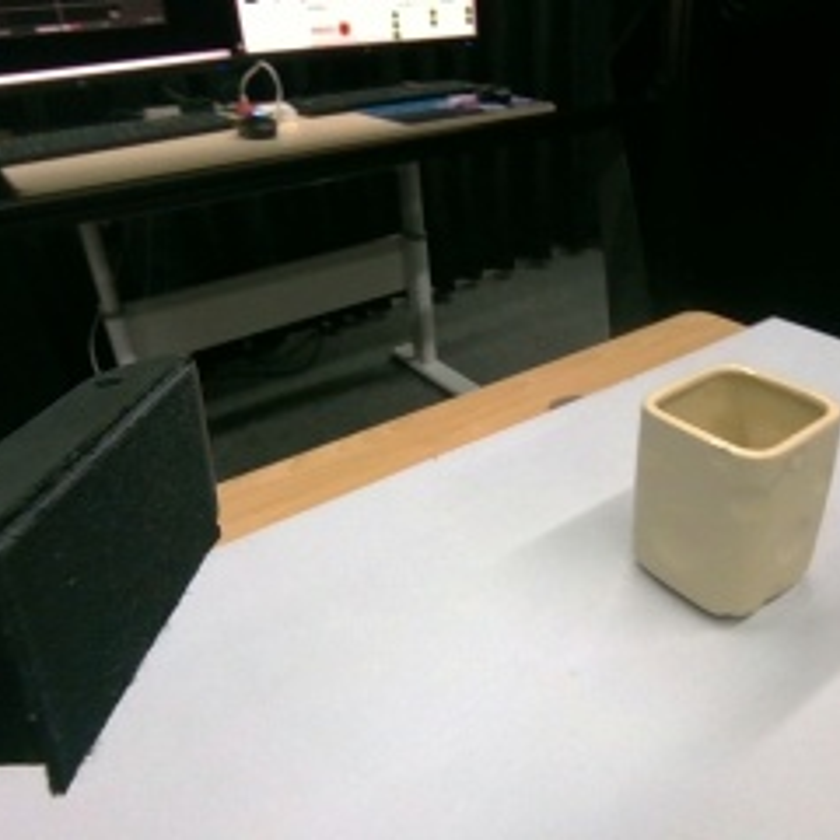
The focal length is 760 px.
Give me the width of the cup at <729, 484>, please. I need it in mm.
96 mm

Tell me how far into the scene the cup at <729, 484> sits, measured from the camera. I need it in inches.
14.2 in

